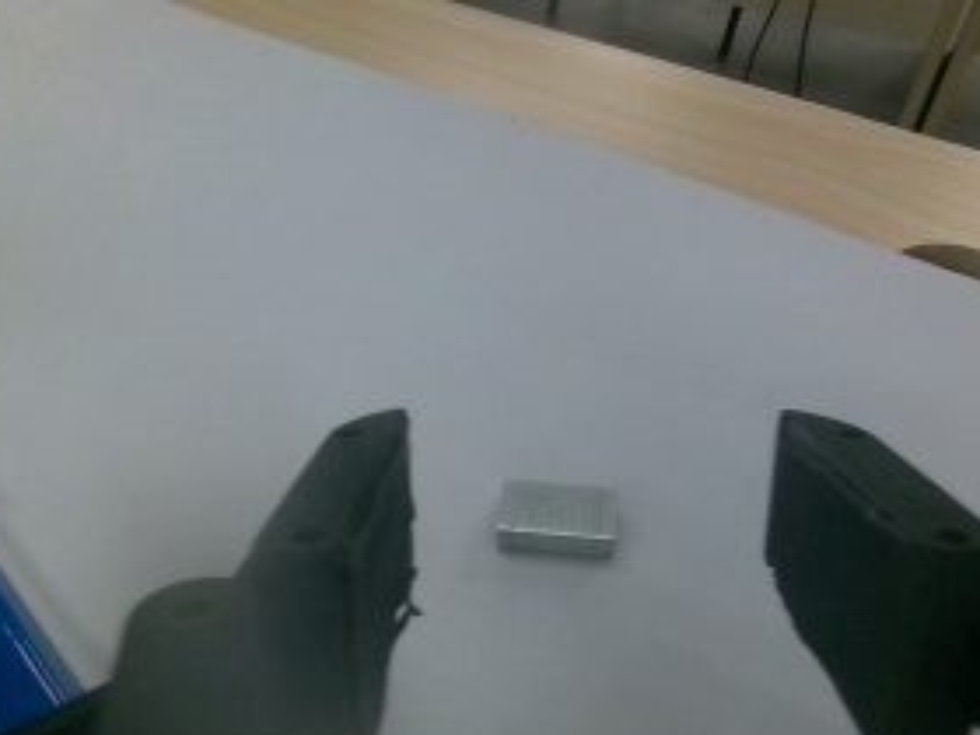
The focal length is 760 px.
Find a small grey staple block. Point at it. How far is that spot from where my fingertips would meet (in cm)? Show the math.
Where the fingertips would meet: pixel (584, 463), depth: about 11.2 cm
Small grey staple block: pixel (558, 516), depth: about 15.5 cm
Forward = object depth - fingertip depth = 15.5 - 11.2 = 4.3 cm
Right of the fingertips: about -0.2 cm
Down from the fingertips: about 1.3 cm
Distance = sqrt(forward^2 + right^2 + down^2) = sqrt(4.3^2 + (-0.2)^2 + 1.3^2) = 4.5 cm
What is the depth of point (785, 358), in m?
0.190
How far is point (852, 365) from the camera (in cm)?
18.7
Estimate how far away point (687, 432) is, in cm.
17.6
